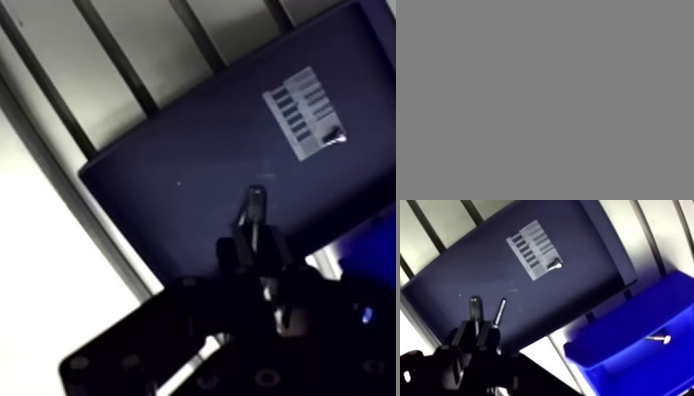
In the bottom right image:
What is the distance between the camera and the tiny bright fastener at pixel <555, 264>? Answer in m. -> 0.237 m or so.
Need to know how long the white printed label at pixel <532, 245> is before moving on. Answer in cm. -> That's around 5.0 cm.
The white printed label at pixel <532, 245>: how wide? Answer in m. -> 0.036 m wide.
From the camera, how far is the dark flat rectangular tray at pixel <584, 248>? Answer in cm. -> Estimated at 23.7 cm.
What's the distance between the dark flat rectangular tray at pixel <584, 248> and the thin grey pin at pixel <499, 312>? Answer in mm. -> Approximately 110 mm.
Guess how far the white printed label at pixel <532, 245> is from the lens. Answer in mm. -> About 238 mm.
